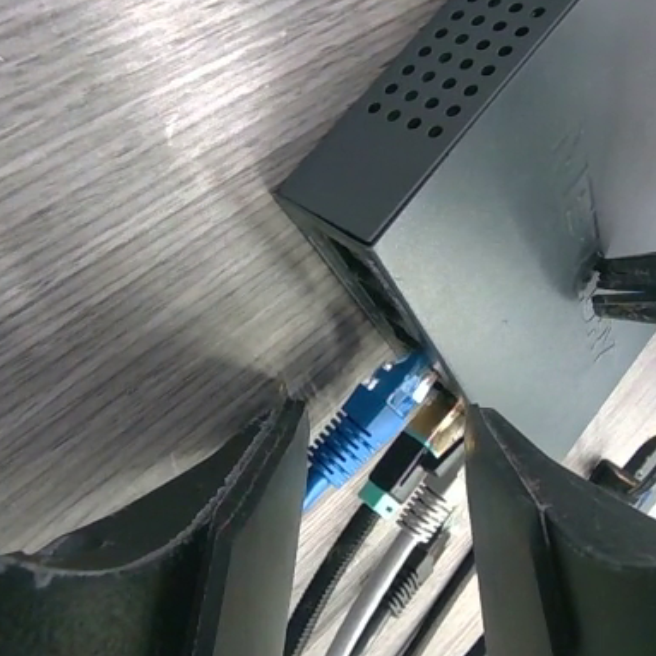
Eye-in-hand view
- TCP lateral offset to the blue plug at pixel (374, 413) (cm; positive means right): -0.2
